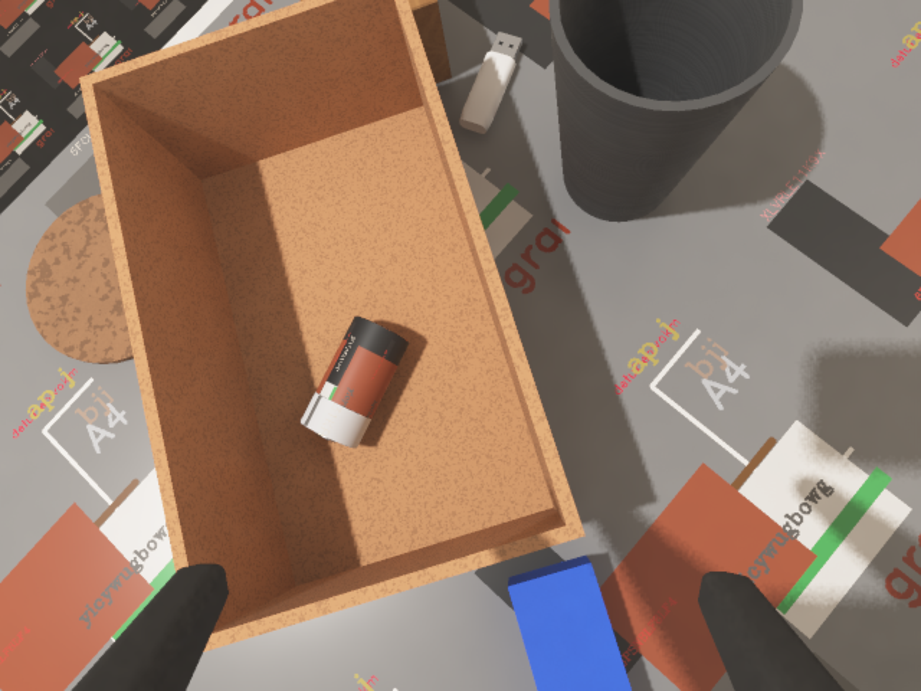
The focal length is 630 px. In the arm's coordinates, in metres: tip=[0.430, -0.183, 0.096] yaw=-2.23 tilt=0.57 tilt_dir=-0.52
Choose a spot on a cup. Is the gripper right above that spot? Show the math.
Cup: pixel (659, 64)
Where the gripper would land: (500, 510)
Gap right in the image ≈ 0.065 m
Gap up in the image ≈ 0.176 m
Image right, in the arm's axes = (cos(yaw), sin(yaw)) = (cos(-2.23), sin(-2.23)) = (-0.612, -0.790)
Image up, in the arm's axes = (-sin(yaw), cos(yaw)) = (0.790, -0.612)
Move = gap right × image right + gap up × image up = 0.065 × (-0.612, -0.790) + 0.176 × (0.790, -0.612) = (0.099, -0.159) m
Target = tip + move = (0.430, -0.183) + (0.099, -0.159) = (0.529, -0.342) m
Length of the move = √(0.099² + (-0.159)²) = 0.187 m
Lined up (within 0.02 m)? 0.187 ≥ 0.02, so no
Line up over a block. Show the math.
Block: pixel (567, 628)
Where the gripper would land: (500, 510)
Gap right in the image ≈ 0.026 m
Gap up in the image ≈ -0.040 m
Image right, in the arm's axes = (cos(yaw), sin(yaw)) = (cos(-2.23), sin(-2.23)) = (-0.612, -0.790)
Image up, in the arm's axes = (-sin(yaw), cos(yaw)) = (0.790, -0.612)
Move = gap right × image right + gap up × image up = 0.026 × (-0.612, -0.790) + (-0.040) × (0.790, -0.612) = (-0.048, 0.004) m
Target = tip + move = (0.430, -0.183) + (-0.048, 0.004) = (0.382, -0.179) m
Length of the move = √((-0.048)² + 0.004²) = 0.048 m
Lined up to begin with (within 0.02 m)? 0.048 ≥ 0.02, so no
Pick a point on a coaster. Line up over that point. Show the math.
Coaster: pixel (79, 288)
Where the gripper would land: (500, 510)
Gap right in the image ≈ -0.200 m
Gap up in the image ≈ 0.099 m
Image right, in the arm's axes = (cos(yaw), sin(yaw)) = (cos(-2.23), sin(-2.23)) = (-0.612, -0.790)
Image up, in the arm's axes = (-sin(yaw), cos(yaw)) = (0.790, -0.612)
Move = gap right × image right + gap up × image up = -0.200 × (-0.612, -0.790) + 0.099 × (0.790, -0.612) = (0.201, 0.097) m
Target = tip + move = (0.430, -0.183) + (0.201, 0.097) = (0.631, -0.086) m
Length of the move = √(0.201² + 0.097²) = 0.223 m
Lined up to begin with (within 0.02 m)? 0.223 ≥ 0.02, so no
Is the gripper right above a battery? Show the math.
Battery: pixel (354, 382)
Where the gripper would land: (500, 510)
Gap right in the image ≈ -0.057 m
Gap up in the image ≈ 0.051 m
Image right, in the arm's axes = (cos(yaw), sin(yaw)) = (cos(-2.23), sin(-2.23)) = (-0.612, -0.790)
Image up, in the arm's axes = (-sin(yaw), cos(yaw)) = (0.790, -0.612)
Move = gap right × image right + gap up × image up = -0.057 × (-0.612, -0.790) + 0.051 × (0.790, -0.612) = (0.075, 0.014) m
Target = tip + move = (0.430, -0.183) + (0.075, 0.014) = (0.505, -0.169) m
Length of the move = √(0.075² + 0.014²) = 0.076 m
Lined up (within 0.02 m)? 0.076 ≥ 0.02, so no
